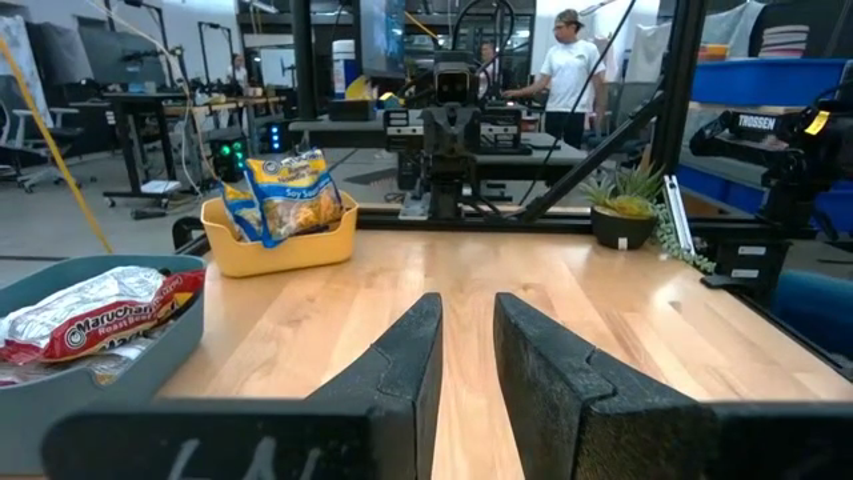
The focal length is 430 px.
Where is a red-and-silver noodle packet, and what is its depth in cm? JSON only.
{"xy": [125, 300], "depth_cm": 33.3}
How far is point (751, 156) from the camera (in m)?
0.806
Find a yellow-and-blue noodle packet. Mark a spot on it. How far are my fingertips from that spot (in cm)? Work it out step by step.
Where the fingertips would meet: at (469, 319), depth ≈ 11.0 cm
Yellow-and-blue noodle packet: at (297, 195), depth ≈ 55.4 cm
Ahead = object depth - fingertip depth = 55.4 - 11.0 = 44.4 cm
Right of the fingertips ≈ -17.9 cm
Down from the fingertips ≈ -8.2 cm
Straight-line distance = √(ahead² + right² + down²) = √(44.4² + (-17.9)² + (-8.2)²) = 48.6 cm
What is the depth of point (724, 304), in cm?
51.0
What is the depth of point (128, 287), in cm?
35.5
